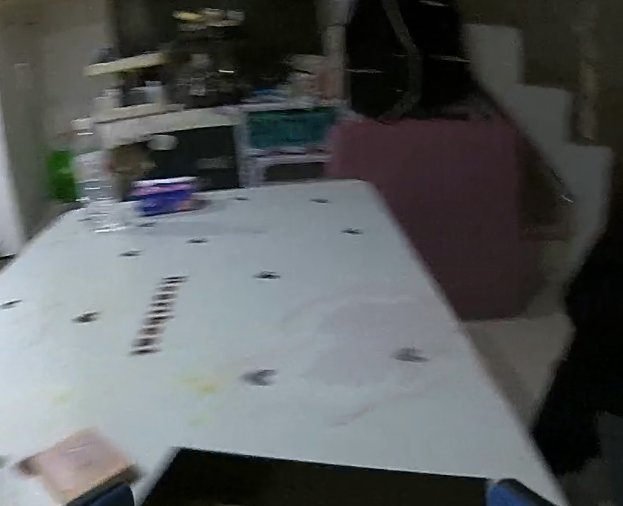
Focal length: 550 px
| the spot at (517, 171) distance from lens | 1.9 m |
| far object the spot at (274, 388) vs the spot at (567, 133) | The spot at (567, 133) |
| the spot at (593, 490) observed depth | 1.2 m |
| distance between the spot at (274, 388) and the spot at (118, 150) | 1.9 m |
| the spot at (202, 408) camera distance | 0.5 m |
| estimated depth of the spot at (118, 150) | 2.2 m |
